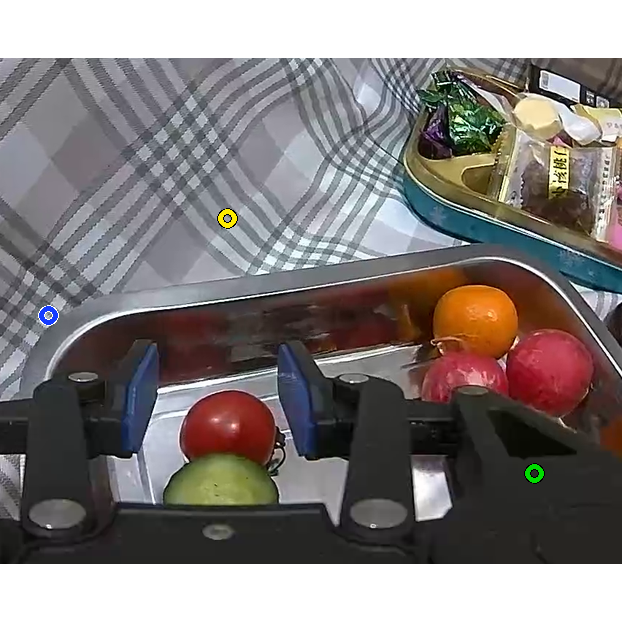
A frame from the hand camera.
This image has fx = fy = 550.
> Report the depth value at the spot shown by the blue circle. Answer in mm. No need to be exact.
228 millimetres
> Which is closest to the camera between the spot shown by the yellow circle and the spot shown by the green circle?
the spot shown by the green circle
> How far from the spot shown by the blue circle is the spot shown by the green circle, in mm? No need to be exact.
218 millimetres
